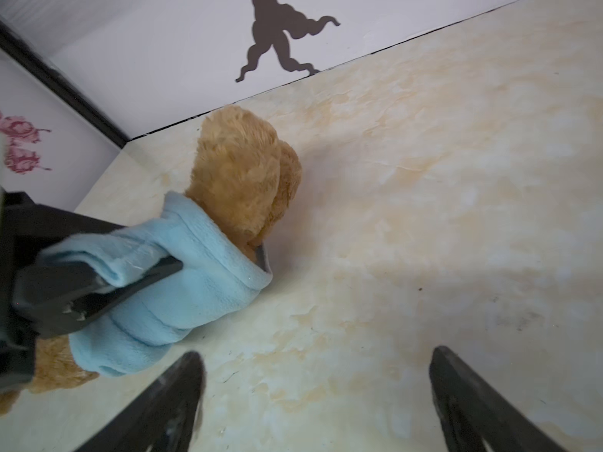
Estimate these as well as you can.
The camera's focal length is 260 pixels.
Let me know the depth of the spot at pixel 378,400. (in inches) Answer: Around 7.2 in.
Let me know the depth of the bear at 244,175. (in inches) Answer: Around 7.1 in.
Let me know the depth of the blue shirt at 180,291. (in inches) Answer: Around 7.7 in.
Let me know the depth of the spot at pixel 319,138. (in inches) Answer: Around 14.5 in.
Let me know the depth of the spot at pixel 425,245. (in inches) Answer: Around 8.7 in.
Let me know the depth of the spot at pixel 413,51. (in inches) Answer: Around 14.8 in.
